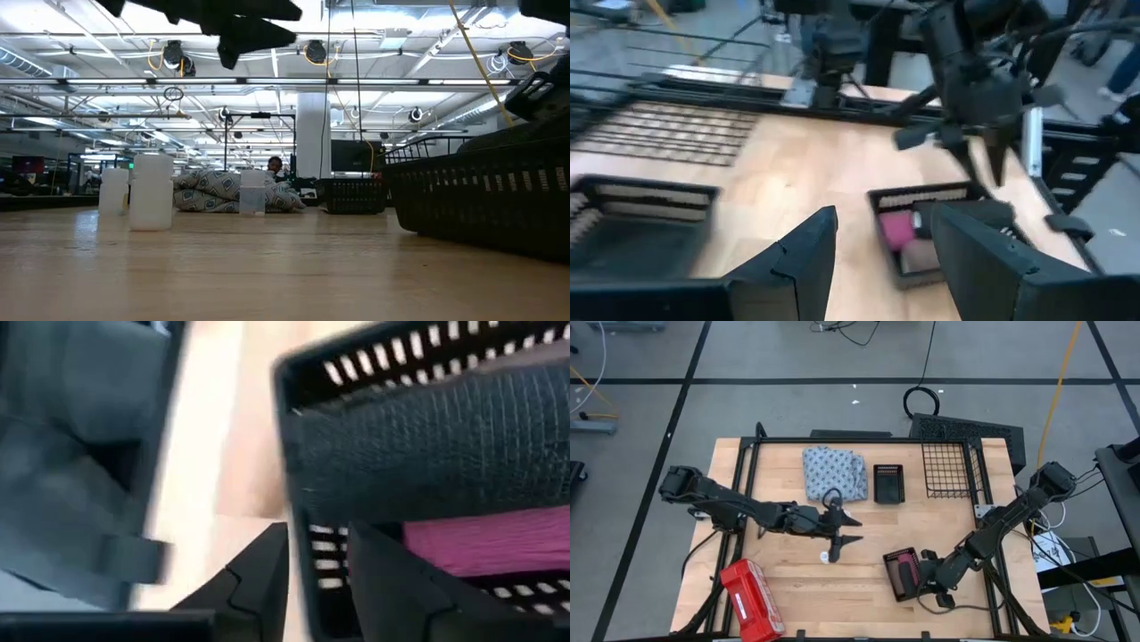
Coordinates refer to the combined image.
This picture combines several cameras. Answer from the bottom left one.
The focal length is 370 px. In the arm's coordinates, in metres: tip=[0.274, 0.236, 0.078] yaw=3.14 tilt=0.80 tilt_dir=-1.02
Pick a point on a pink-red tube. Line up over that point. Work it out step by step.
Pink-red tube: pixel (530, 545)
Going straight down, the gripper lands at: (331, 541)
Gap right in the image ≈ 0.056 m
Gap up in the image ≈ -0.002 m
Image right, in the arm's axes = (cos(yaw), sin(yaw)) = (cos(3.14), sin(3.14)) = (-1.000, 0.002)
Image up, in the arm's axes = (-sin(yaw), cos(yaw)) = (-0.002, -1.000)
Move = gap right * image right + gap up * image up = 0.056 * (-1.000, 0.002) + (-0.002) * (-0.002, -1.000) = (-0.056, 0.002) m
Target = tip + move = (0.274, 0.236) + (-0.056, 0.002) = (0.218, 0.238) m
Distance to move = sqrt((-0.056)^2 + 0.002^2) = 0.056 m
Lined up to begin with (within 0.02 m)? 0.056 >= 0.02, so no
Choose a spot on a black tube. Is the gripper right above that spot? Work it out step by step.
Black tube: pixel (484, 437)
Going straight down, the gripper lands at: (331, 541)
Gap right in the image ≈ 0.047 m
Gap up in the image ≈ 0.023 m
Image right, in the arm's axes = (cos(yaw), sin(yaw)) = (cos(3.14), sin(3.14)) = (-1.000, 0.002)
Image up, in the arm's axes = (-sin(yaw), cos(yaw)) = (-0.002, -1.000)
Move = gap right * image right + gap up * image up = 0.047 * (-1.000, 0.002) + 0.023 * (-0.002, -1.000) = (-0.047, -0.023) m
Target = tip + move = (0.274, 0.236) + (-0.047, -0.023) = (0.227, 0.213) m
Distance to move = sqrt((-0.047)^2 + (-0.023)^2) = 0.052 m
Lined up (within 0.02 m)? 0.052 >= 0.02, so no
